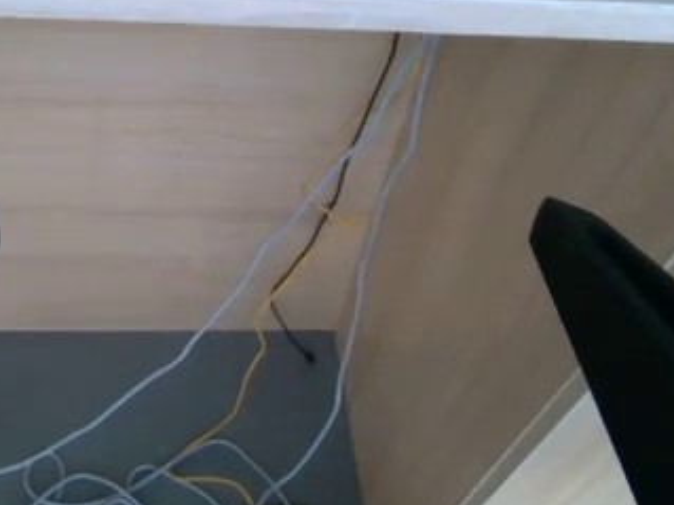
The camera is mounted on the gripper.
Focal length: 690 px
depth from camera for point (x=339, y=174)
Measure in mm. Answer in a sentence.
The distance between the lens and point (x=339, y=174) is 1056 mm.
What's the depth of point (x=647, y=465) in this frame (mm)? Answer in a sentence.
The depth of point (x=647, y=465) is 107 mm.
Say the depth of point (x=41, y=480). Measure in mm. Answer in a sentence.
Point (x=41, y=480) lies at roughly 1090 mm from the camera.
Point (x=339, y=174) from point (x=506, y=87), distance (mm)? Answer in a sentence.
From point (x=339, y=174) to point (x=506, y=87) it is 359 mm.
